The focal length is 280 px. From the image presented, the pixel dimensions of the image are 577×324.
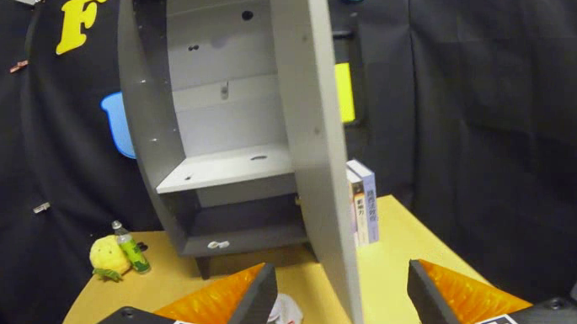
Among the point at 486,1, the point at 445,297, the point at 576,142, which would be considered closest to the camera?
the point at 445,297

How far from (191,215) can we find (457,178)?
922 millimetres

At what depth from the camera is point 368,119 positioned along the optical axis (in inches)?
38.36

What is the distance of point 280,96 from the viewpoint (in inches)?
32.56

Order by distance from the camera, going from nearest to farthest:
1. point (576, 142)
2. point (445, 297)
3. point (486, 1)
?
point (445, 297) < point (576, 142) < point (486, 1)

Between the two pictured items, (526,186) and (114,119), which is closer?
(526,186)

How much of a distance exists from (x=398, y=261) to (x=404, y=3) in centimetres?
104.8

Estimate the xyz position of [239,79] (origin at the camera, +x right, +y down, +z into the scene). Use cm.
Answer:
(-15.7, -28.4, 80.4)

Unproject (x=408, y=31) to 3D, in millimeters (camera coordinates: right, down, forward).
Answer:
(443, -582, 879)

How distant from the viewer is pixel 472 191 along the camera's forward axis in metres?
0.82

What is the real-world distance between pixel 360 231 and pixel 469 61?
71.9 cm

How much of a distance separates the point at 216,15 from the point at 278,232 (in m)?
0.75

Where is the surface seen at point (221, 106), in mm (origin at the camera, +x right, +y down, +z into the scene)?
(-211, -192, 824)

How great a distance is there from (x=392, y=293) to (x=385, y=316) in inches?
2.90

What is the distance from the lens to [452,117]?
33.11 inches

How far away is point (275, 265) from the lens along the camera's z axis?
711 millimetres

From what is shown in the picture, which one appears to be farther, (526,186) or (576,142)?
(526,186)

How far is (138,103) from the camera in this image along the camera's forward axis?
0.57 m

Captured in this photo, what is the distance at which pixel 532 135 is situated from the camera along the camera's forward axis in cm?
56.3

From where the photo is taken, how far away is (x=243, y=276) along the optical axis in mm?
132

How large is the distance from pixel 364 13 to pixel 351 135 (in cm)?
53.7

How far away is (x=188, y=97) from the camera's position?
0.81 meters
